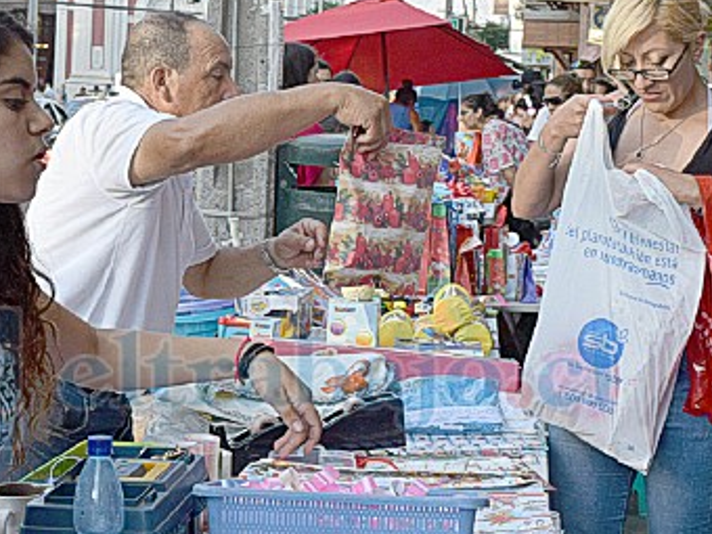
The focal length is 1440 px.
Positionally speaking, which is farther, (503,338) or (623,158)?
(503,338)

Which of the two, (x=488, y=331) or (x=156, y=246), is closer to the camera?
(x=156, y=246)

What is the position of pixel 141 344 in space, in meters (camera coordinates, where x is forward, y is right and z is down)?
(2.57, -0.38, 0.14)

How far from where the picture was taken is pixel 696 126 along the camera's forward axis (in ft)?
12.0

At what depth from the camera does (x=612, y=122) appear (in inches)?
149

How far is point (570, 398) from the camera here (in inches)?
136

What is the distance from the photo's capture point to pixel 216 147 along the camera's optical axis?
2.95 meters

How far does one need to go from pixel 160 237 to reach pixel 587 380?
3.45ft

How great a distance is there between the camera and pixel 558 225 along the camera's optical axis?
3593 mm

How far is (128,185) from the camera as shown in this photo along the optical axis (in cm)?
306

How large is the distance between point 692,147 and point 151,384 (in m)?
1.68

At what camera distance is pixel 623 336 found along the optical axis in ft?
11.1

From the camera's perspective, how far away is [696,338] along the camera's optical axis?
11.1 ft

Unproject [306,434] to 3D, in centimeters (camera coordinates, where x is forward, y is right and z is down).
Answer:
(250, -9, 29)

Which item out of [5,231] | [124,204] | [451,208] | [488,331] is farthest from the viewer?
[451,208]

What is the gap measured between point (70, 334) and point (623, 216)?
147cm

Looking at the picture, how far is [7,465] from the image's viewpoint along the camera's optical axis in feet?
9.94

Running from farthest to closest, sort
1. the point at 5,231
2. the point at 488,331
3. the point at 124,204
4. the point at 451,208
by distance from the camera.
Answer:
1. the point at 451,208
2. the point at 488,331
3. the point at 124,204
4. the point at 5,231

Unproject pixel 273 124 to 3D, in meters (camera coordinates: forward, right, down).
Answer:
(2.96, -0.17, -0.29)

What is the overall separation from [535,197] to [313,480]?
5.03ft

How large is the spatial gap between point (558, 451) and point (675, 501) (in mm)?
294

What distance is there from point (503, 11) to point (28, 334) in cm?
4705

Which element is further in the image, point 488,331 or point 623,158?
point 488,331
